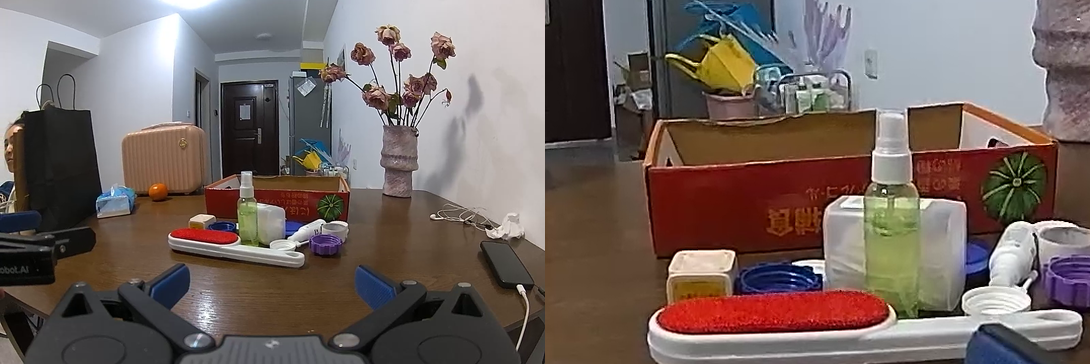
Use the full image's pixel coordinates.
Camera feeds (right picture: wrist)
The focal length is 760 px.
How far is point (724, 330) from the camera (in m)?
0.382
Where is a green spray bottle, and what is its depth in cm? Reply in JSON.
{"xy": [892, 228], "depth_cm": 41.5}
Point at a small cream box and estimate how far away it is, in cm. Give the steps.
Pixel: (702, 272)
Edge pixels: (667, 277), (735, 276)
Size in pixels = sqrt((735 - 667)**2 + (277 - 276)**2) = 68 px
True size ~ 4.1 cm
Distance from the camera = focal length * true size / size in pixels = 760 * 4.1 / 68 = 45.8 cm
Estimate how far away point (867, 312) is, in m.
0.388
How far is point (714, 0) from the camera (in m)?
3.335
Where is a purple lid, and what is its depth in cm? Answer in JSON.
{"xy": [1084, 281], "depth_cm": 42.4}
